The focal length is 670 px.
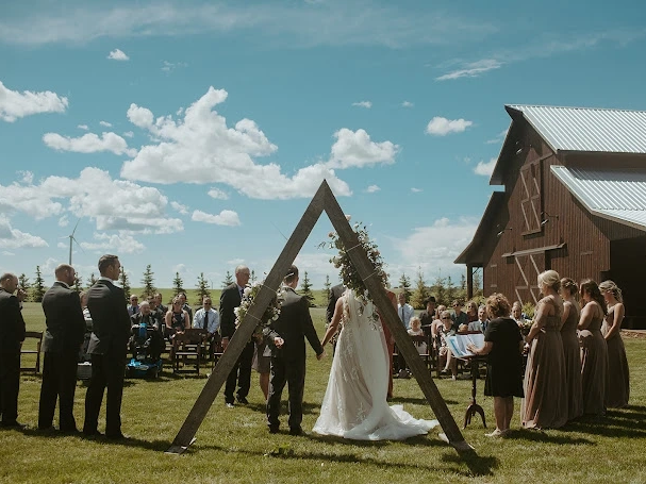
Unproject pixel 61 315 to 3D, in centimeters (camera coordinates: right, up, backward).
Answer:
(-326, -92, -839)

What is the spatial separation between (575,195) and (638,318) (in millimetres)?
6458

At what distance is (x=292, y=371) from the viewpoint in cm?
836

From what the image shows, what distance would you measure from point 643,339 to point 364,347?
51.8 feet

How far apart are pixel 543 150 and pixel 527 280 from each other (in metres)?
5.43

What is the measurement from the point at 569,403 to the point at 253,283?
458 centimetres

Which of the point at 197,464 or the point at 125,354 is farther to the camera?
the point at 125,354

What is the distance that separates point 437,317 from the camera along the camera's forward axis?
17.4 metres

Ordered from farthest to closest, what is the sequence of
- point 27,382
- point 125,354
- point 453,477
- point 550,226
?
point 550,226 > point 27,382 > point 125,354 > point 453,477

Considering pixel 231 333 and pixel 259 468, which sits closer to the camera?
pixel 259 468

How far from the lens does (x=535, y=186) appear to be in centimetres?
2790

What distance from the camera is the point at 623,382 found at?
33.2 feet

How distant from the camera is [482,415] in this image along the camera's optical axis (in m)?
8.67

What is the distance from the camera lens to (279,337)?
27.3 feet

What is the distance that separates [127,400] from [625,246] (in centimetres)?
2091

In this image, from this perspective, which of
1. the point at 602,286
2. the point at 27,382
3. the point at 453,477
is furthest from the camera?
the point at 27,382

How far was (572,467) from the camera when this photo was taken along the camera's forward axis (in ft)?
21.9

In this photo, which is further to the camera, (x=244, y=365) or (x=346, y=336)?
(x=244, y=365)

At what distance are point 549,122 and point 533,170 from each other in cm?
225

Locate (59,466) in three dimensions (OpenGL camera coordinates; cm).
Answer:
(-259, -220, -660)

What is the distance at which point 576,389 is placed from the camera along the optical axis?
909cm

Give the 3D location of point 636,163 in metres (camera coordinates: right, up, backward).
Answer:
(12.84, 3.22, -27.42)

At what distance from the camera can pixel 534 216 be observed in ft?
91.1
